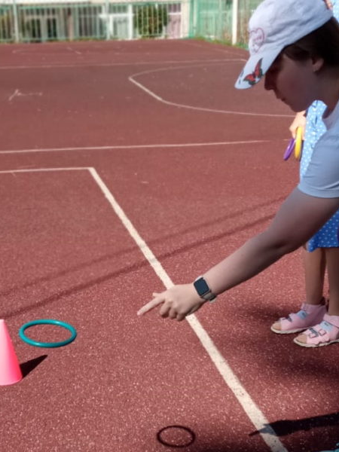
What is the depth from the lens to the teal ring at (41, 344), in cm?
408.6
